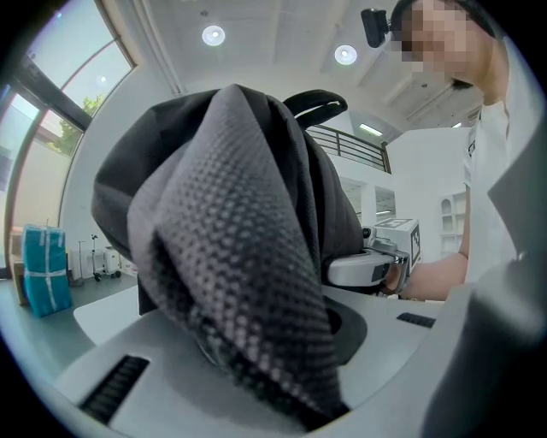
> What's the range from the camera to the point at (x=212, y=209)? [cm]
approx. 16.2 centimeters
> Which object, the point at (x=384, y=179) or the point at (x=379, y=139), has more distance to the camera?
the point at (x=379, y=139)
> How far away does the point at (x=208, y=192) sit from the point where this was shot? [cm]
approx. 16.1 centimeters
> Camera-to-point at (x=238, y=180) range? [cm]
approx. 15.5 centimeters
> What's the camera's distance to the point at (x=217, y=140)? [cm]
approx. 15.0 centimeters
